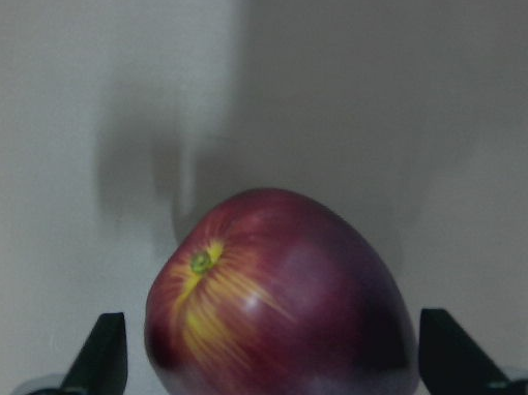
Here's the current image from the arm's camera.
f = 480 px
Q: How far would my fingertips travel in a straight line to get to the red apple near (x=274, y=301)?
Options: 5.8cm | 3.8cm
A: 3.8cm
